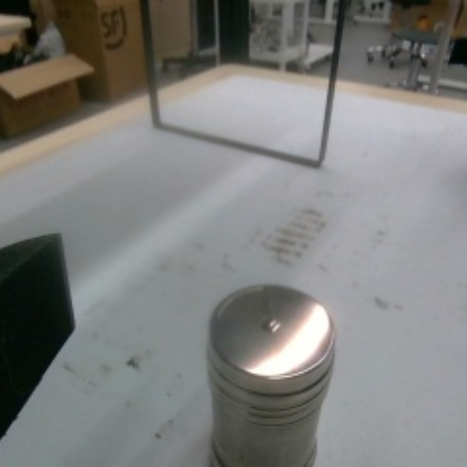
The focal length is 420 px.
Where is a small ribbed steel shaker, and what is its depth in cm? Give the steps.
Location: (269, 374)
Opposite edges: (209, 375), (331, 375)
Size in pixels = 331 − 209 = 122 px
Physical size ≈ 3.7 cm
Depth = focal length × physical size / size in pixels = 420 × 3.7 / 122 = 12.7 cm
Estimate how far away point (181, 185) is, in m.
0.362
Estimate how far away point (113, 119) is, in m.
0.492
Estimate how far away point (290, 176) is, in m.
0.378
